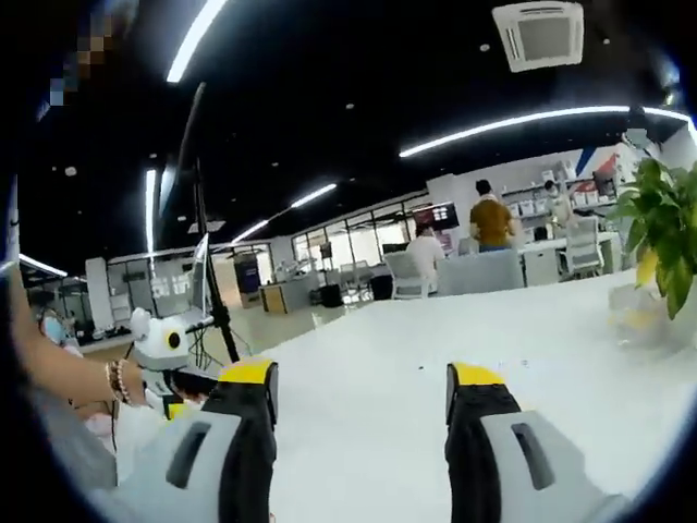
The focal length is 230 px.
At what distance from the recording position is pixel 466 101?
2.385 metres

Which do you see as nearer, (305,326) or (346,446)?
(346,446)

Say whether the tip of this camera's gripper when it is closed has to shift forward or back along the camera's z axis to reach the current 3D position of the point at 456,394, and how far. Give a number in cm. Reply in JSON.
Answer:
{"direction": "back", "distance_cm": 5.3}

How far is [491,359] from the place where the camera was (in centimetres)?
37.0

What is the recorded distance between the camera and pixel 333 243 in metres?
5.635

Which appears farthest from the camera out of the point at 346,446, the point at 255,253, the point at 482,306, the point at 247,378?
the point at 255,253

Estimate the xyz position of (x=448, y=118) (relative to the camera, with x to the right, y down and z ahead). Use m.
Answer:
(1.394, -2.258, 2.812)

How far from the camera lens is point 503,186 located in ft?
14.038

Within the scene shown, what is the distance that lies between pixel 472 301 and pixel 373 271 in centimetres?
442.4

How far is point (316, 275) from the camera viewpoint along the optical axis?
550.4cm

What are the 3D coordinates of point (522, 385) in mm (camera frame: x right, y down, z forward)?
(259, 188, 256)

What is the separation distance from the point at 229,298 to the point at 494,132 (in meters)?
7.050

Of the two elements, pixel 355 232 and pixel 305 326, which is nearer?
pixel 305 326

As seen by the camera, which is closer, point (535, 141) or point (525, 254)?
point (525, 254)

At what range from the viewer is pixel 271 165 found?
3263 millimetres

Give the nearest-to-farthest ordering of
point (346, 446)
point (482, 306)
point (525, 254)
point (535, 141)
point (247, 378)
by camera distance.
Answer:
point (247, 378) → point (346, 446) → point (482, 306) → point (525, 254) → point (535, 141)

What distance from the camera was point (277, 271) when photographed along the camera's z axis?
5284 mm

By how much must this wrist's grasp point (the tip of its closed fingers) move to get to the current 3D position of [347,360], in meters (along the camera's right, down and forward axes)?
(-0.034, 0.177, 0.404)

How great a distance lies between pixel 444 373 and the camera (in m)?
0.375

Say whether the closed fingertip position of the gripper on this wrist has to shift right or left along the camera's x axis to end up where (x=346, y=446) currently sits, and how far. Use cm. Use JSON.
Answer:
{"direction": "left", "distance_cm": 2.5}

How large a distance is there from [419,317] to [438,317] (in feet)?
0.230

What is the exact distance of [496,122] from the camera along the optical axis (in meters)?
2.740

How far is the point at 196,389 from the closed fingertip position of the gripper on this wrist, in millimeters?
244

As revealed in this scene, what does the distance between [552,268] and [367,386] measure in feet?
8.593

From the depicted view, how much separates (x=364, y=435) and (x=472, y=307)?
23.88 inches

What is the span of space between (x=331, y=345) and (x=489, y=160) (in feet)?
18.240

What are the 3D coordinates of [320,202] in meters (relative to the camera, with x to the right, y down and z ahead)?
(-0.872, -1.515, 5.335)
